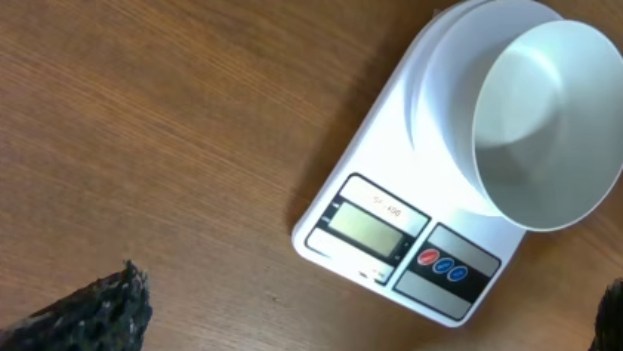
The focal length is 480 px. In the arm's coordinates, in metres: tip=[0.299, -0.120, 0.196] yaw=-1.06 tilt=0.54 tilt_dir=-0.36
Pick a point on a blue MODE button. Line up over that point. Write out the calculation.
Blue MODE button: pixel (441, 267)
Going straight down, the gripper lands at: (231, 152)
Gap right in the image ≈ 0.135 m
Gap up in the image ≈ -0.086 m
Image right, in the arm's axes = (cos(yaw), sin(yaw)) = (cos(-1.06), sin(-1.06)) = (0.489, -0.872)
Image up, in the arm's axes = (-sin(yaw), cos(yaw)) = (0.872, 0.489)
Move = gap right × image right + gap up × image up = 0.135 × (0.489, -0.872) + (-0.086) × (0.872, 0.489) = (-0.009, -0.160) m
Goal = tip + move = (0.299, -0.120) + (-0.009, -0.160) = (0.290, -0.280) m
Length of the move = √((-0.009)² + (-0.160)²) = 0.160 m
Lined up before moving (within 0.02 m)? 0.160 ≥ 0.02, so no
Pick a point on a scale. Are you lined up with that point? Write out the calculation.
Scale: pixel (401, 228)
Going straight down, the gripper lands at: (231, 152)
Gap right in the image ≈ 0.103 m
Gap up in the image ≈ -0.054 m
Image right, in the arm's axes = (cos(yaw), sin(yaw)) = (cos(-1.06), sin(-1.06)) = (0.489, -0.872)
Image up, in the arm's axes = (-sin(yaw), cos(yaw)) = (0.872, 0.489)
Move = gap right × image right + gap up × image up = 0.103 × (0.489, -0.872) + (-0.054) × (0.872, 0.489) = (0.003, -0.116) m
Goal = tip + move = (0.299, -0.120) + (0.003, -0.116) = (0.302, -0.236) m
Length of the move = √(0.003² + (-0.116)²) = 0.116 m
Lined up (within 0.02 m)? 0.116 ≥ 0.02, so no
